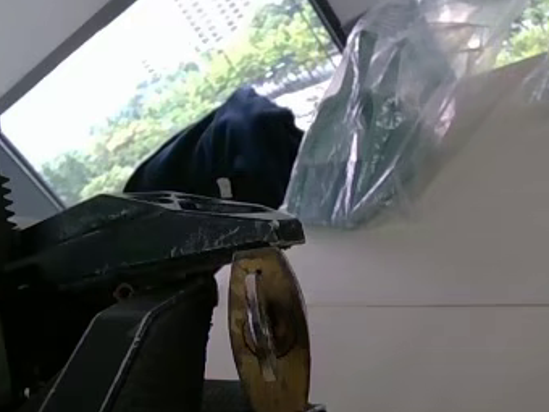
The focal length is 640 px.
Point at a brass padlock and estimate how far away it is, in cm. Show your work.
Pixel: (270, 335)
Endpoints: (232, 340), (307, 329)
Span in pixels = √((307 − 232)² + (340 − 329)²) = 76 px
Physical span ≈ 1.4 cm
Depth = focal length × physical span ÷ span in pixels = 640 × 1.4 ÷ 76 = 11.8 cm
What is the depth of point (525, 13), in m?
0.57
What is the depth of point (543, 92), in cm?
49.0
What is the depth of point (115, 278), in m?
0.12
